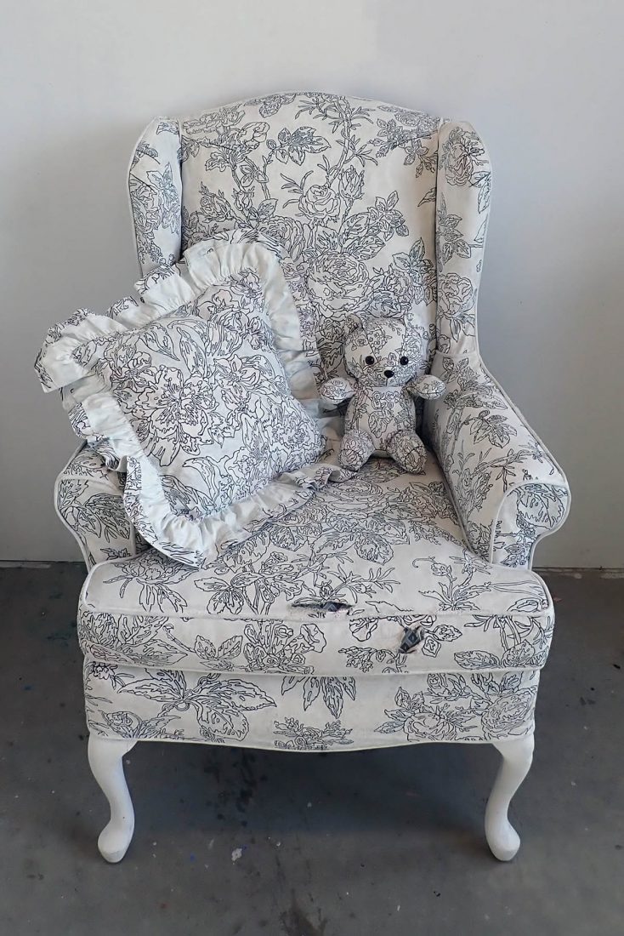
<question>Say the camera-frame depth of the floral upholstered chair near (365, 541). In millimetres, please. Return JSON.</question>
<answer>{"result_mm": 1549}</answer>
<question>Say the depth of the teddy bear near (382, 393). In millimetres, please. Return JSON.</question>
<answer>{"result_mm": 1786}</answer>
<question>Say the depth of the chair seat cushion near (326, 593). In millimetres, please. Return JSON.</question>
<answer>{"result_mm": 1469}</answer>
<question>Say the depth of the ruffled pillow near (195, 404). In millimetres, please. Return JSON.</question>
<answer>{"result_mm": 1578}</answer>
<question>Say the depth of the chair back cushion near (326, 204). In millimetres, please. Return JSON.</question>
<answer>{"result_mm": 1796}</answer>
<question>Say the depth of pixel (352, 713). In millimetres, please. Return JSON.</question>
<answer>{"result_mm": 1508}</answer>
